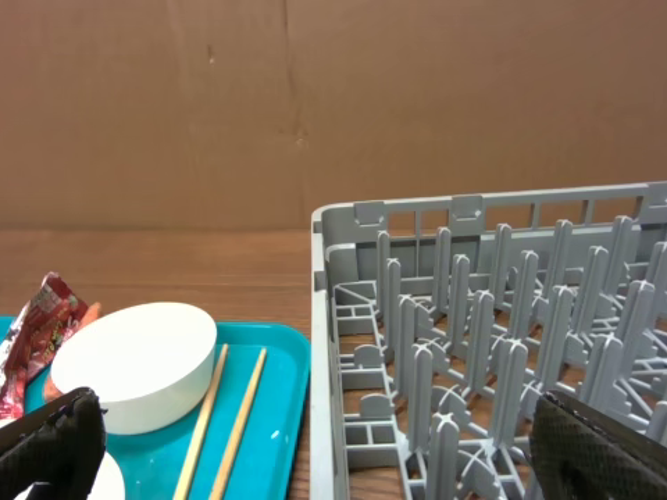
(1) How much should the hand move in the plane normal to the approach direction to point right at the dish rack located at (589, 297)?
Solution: Right by 0.223 m / down by 0.118 m
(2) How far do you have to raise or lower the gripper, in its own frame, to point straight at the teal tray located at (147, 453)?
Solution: Down by 0.185 m
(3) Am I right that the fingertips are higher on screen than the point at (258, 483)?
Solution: Yes
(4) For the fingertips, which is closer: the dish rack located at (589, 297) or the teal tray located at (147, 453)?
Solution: The teal tray
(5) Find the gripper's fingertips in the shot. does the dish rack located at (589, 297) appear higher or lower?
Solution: Higher
